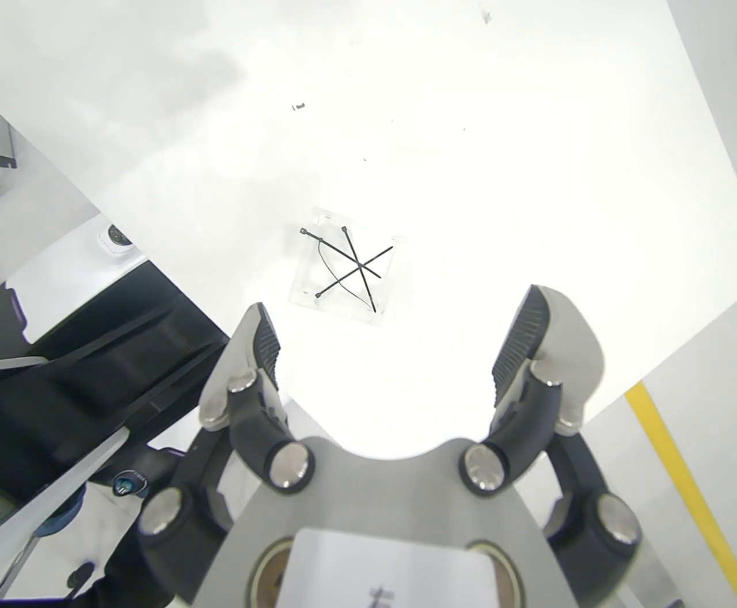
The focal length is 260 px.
3D dist point <98, 159> to point <600, 249> - 529 mm
point <513, 520> camera distance - 51 mm
point <624, 463> depth estimate - 1212 mm
depth reading for point <520, 281> - 304 mm
